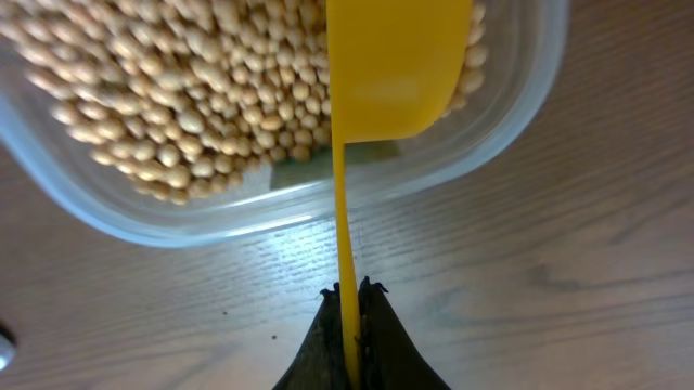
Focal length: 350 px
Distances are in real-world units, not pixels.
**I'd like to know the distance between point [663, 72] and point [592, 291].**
about 150 mm

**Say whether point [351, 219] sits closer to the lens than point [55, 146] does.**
no

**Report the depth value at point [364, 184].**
about 120 mm

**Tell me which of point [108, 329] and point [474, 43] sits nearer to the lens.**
point [474, 43]

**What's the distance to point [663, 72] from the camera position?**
about 177 mm

